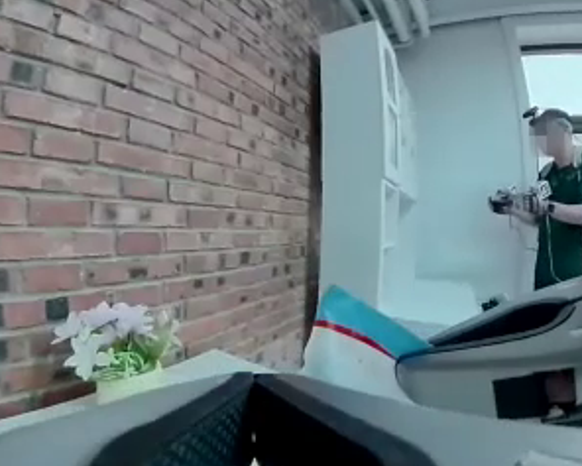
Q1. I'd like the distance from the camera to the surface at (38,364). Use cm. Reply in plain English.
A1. Seen from the camera, the surface at (38,364) lies at a depth of 37.5 centimeters.

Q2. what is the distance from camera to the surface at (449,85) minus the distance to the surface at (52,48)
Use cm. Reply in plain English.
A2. Compared with the surface at (52,48), the surface at (449,85) is farther from the lens by 157.2 centimeters.

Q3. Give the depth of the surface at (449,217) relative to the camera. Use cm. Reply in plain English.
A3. The estimated depth of the surface at (449,217) from the camera is 197.0 centimeters.

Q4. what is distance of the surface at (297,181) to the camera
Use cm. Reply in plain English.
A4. The photo places the surface at (297,181) at a depth of 112.5 centimeters.

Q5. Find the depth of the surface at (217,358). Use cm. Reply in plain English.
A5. From the viewpoint of this photo, the surface at (217,358) is 67.1 centimeters away.

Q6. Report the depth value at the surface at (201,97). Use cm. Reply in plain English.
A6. From the viewpoint of this photo, the surface at (201,97) is 68.7 centimeters away.

